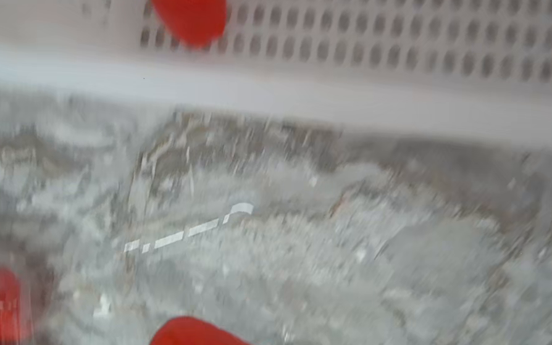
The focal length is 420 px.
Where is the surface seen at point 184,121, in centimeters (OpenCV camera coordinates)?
(-5.8, -2.9, 25.2)

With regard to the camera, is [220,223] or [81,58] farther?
[220,223]

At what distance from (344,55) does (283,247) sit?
0.111 meters

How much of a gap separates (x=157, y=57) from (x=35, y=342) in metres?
0.185

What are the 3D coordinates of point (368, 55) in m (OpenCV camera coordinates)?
(0.052, -0.063, 0.252)

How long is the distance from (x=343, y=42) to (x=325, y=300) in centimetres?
14.1

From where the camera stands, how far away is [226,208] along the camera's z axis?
247mm

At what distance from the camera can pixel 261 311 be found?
0.242m

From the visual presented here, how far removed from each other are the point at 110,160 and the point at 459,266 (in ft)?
0.701

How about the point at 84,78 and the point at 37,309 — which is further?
the point at 37,309

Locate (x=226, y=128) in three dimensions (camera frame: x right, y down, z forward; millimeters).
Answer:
(-32, -24, 251)

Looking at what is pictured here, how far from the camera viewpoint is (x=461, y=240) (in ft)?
0.796

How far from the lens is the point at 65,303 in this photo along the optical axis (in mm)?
244

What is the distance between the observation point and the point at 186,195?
24.9cm

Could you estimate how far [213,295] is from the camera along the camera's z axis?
0.243 meters

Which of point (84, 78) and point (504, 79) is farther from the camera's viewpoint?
point (504, 79)

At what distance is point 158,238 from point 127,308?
1.76 inches

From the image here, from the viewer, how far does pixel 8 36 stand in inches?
6.16

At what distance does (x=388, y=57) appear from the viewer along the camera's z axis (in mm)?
252

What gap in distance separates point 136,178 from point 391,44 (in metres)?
0.169

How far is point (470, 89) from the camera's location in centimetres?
24.9
